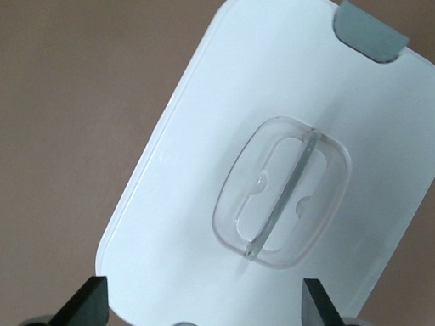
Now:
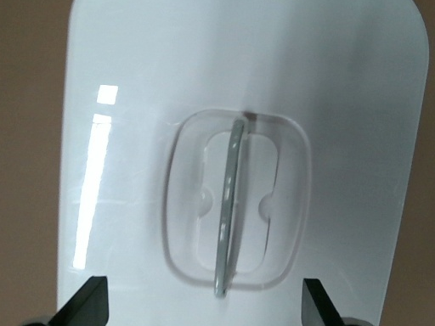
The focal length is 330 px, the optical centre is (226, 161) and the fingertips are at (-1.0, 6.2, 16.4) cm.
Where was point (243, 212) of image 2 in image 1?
[284, 204]
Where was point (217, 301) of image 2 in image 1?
[237, 266]
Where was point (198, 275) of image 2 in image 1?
[229, 240]
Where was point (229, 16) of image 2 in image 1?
[331, 59]
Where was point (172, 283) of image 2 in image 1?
[208, 238]
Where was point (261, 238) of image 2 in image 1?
[288, 229]
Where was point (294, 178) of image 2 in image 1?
[329, 193]
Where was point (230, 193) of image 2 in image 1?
[285, 188]
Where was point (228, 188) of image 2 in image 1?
[286, 184]
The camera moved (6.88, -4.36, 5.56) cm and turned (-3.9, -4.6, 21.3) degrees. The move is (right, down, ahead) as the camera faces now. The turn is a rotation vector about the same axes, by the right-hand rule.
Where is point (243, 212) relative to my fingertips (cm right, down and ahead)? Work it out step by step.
Same point in image 1: (284, 204)
Lens distortion: small
With the camera's turn undone = (284, 204) rotated by (3.9, 4.6, -21.3) degrees = (319, 153)
Parallax in x = 319 − 243 = 76 px
Pixels from centre = 319 − 226 = 93 px
Depth = (focal length × move right − pixels from centre × move ahead) ÷ parallax = (330 × 6.88 − 93 × 5.56) ÷ 76 = (2270.4 − 517.08) ÷ 76 = 1753.32 ÷ 76 = 23.1 cm
Right of the camera = (x − centre x) × depth ÷ focal length = (243 − 226) × 23.1 ÷ 330 = 1.2 cm
Down from the camera = (y − centre y) × depth ÷ focal length = (212 − 161) × 23.1 ÷ 330 = 3.6 cm
Offset = (right, down, depth) − fingertips = (1.2, 3.6, 23.1) − (-1.0, 6.2, 16.4) = (2.2, -2.6, 6.7) cm
If I closed now, would that point be between the fingertips? no
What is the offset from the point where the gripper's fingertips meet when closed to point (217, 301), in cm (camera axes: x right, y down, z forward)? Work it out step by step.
Same point in image 1: (237, 266)
Lens distortion: small
With the camera's turn undone = (237, 266) rotated by (3.9, 4.6, -21.3) degrees = (296, 227)
Parallax in x = 296 − 217 = 79 px
Pixels from centre = 296 − 226 = 70 px
Depth = (focal length × move right − pixels from centre × move ahead) ÷ parallax = (330 × 6.88 − 70 × 5.56) ÷ 79 = (2270.4 − 389.2) ÷ 79 = 1881.2 ÷ 79 = 23.8 cm
Right of the camera = (x − centre x) × depth ÷ focal length = (217 − 226) × 23.8 ÷ 330 = -0.6 cm
Down from the camera = (y − centre y) × depth ÷ focal length = (301 − 161) × 23.8 ÷ 330 = 10.1 cm
Offset = (right, down, depth) − fingertips = (-0.6, 10.1, 23.8) − (-1.0, 6.2, 16.4) = (0.4, 3.9, 7.4) cm
If I closed now, would that point be between the fingertips? no
